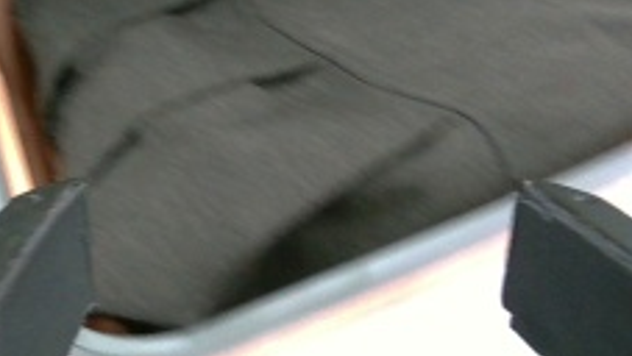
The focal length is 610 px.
the point at (109,243) distance from viewpoint - 14 cm.
the point at (335,293) distance from viewpoint - 15 cm.
the point at (474,104) distance from viewpoint - 18 cm.
the point at (419,90) distance from viewpoint - 19 cm.
the point at (73,9) distance from viewpoint - 20 cm.
the point at (569,165) distance from viewpoint - 19 cm.
point-to-point distance the point at (569,165)–the point at (474,104) - 4 cm.
